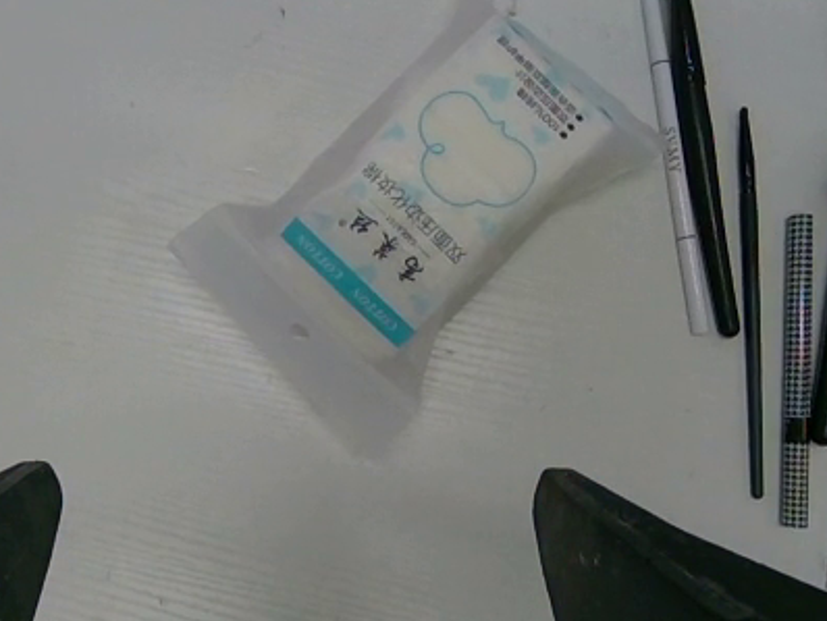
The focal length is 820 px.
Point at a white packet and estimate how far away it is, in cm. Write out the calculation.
Position in the image: (345, 273)
Endpoints: (267, 354), (563, 59)
Span in the image = sqrt((563 - 267)^2 + (354 - 59)^2) = 418 px
Real span ≈ 16.0 cm
Depth = focal length * real span / span in the image = 820 * 16.0 / 418 = 31.4 cm
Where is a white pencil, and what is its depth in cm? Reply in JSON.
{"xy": [655, 34], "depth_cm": 33.2}
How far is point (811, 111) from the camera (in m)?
0.334
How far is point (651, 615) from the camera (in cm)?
9.8
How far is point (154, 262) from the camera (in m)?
0.334
